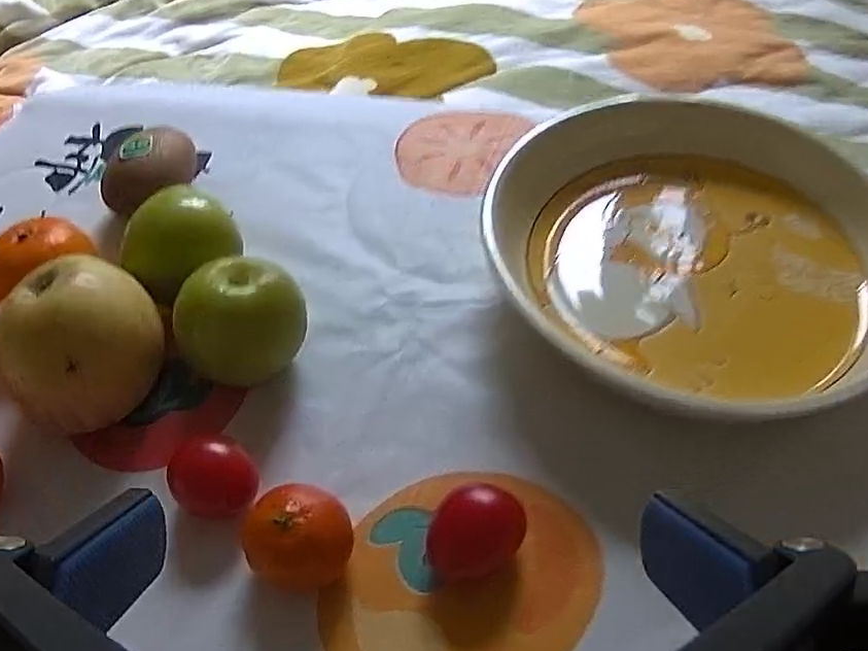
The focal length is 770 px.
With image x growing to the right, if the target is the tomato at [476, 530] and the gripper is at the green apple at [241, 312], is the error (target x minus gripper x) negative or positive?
positive

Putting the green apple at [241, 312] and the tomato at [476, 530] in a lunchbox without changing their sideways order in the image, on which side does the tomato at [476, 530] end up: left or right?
right

